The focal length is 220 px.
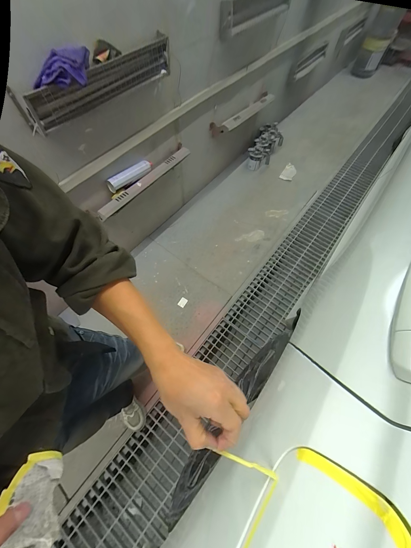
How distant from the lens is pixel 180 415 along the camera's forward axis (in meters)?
0.261

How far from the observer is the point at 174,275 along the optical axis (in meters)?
1.465

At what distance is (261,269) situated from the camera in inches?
59.32

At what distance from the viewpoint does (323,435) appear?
0.814ft

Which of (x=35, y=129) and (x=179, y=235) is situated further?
(x=179, y=235)

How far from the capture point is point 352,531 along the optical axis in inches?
7.34

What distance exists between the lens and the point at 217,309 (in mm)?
1335

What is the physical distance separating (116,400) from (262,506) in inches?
35.86

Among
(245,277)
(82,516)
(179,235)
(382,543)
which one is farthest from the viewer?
(179,235)

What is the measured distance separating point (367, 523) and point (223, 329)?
112.7 centimetres

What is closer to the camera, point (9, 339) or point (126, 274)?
point (9, 339)

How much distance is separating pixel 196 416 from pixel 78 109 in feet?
3.322

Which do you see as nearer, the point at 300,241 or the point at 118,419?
the point at 118,419

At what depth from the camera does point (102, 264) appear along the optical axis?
295 mm

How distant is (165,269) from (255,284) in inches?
23.98

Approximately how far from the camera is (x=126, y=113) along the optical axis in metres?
0.888

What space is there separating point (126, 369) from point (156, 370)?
1.494 feet

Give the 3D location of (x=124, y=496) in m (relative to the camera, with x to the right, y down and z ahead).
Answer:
(-0.351, 0.962, 0.953)

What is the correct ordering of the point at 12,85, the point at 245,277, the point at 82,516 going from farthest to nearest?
1. the point at 245,277
2. the point at 82,516
3. the point at 12,85

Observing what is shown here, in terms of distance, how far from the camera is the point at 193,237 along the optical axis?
1650 millimetres

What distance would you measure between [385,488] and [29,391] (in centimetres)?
37.1

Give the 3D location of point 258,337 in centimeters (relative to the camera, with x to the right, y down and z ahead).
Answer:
(31.2, 37.2, 130.1)

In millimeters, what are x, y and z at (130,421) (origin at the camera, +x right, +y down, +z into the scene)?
(-352, 697, 1040)
